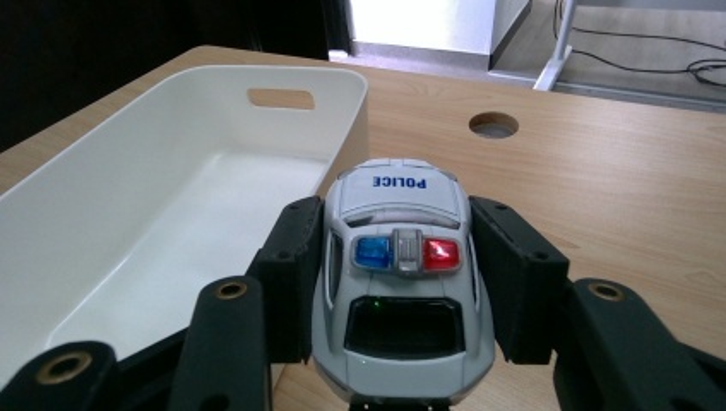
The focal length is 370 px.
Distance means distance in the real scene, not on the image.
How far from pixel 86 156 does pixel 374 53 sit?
1885 mm

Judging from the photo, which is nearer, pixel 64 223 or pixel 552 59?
pixel 64 223

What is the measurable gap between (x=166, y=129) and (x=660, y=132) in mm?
456

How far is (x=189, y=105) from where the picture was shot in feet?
1.158

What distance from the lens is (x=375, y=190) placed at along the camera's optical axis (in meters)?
0.094

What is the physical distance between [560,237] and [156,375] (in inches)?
11.04

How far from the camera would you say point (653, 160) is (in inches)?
12.56

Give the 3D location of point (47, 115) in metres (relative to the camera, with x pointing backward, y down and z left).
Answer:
(-1.101, -0.271, 0.939)

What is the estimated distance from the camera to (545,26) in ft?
6.490

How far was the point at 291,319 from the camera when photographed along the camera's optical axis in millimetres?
75

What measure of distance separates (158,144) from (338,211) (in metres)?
0.305

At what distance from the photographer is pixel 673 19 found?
181.2 centimetres

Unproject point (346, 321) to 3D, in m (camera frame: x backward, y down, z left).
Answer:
(-0.079, 0.024, 0.003)

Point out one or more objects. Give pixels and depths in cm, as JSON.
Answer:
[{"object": "toy police car", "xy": [399, 283], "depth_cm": 8.1}]

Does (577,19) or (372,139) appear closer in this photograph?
(372,139)

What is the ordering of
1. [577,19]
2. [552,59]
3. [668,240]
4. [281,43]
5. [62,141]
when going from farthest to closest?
[577,19] > [552,59] > [281,43] > [62,141] > [668,240]

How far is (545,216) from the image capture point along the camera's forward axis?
291 millimetres

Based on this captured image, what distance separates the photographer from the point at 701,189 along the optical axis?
11.44 inches
